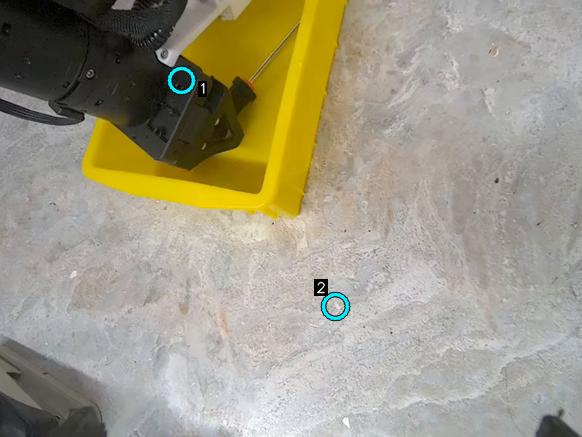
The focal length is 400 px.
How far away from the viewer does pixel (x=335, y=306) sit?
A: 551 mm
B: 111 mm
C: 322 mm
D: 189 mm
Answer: C
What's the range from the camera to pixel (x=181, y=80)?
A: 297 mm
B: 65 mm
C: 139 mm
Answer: A
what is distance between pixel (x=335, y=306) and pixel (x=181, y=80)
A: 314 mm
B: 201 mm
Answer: B
